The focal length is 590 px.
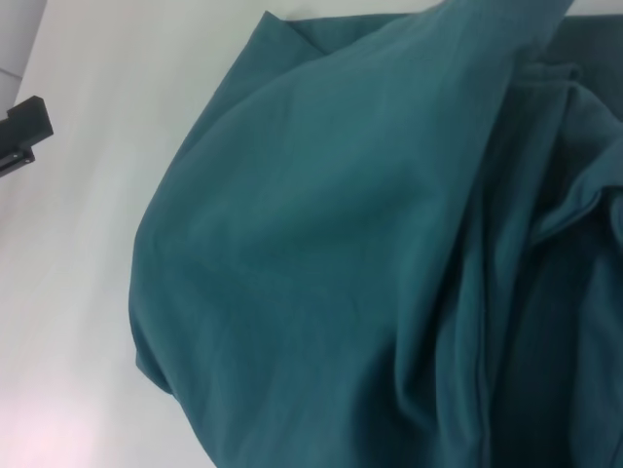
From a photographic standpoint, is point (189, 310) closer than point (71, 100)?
Yes

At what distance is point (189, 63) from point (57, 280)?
0.215 m

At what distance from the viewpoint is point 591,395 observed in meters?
0.198

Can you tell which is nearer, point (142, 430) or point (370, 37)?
point (370, 37)

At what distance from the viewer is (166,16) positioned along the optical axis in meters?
0.473

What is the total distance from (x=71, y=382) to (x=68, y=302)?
0.066 m

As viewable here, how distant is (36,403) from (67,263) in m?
0.114

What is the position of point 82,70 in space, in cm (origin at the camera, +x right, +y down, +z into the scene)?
(-22.1, -15.6, 56.1)

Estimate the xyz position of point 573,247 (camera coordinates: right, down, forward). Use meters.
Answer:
(0.091, 0.004, 0.211)

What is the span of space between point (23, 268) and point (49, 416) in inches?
6.13

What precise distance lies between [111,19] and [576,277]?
1.583 feet

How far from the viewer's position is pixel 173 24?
46.2 cm

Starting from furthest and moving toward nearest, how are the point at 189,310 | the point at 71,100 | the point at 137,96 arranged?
the point at 71,100 → the point at 137,96 → the point at 189,310

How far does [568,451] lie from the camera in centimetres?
19.9

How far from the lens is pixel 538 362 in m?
0.208

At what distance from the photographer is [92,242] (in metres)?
0.474

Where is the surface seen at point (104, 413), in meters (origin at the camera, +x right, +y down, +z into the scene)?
(-0.147, 0.122, 0.411)

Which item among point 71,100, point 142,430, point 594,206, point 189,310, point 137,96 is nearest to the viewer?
point 594,206

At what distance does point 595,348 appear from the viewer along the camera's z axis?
20.0cm

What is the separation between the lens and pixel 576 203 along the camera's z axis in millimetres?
206

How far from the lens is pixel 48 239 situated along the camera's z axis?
0.530 metres

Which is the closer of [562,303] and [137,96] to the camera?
[562,303]

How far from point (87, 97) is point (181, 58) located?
0.478 feet
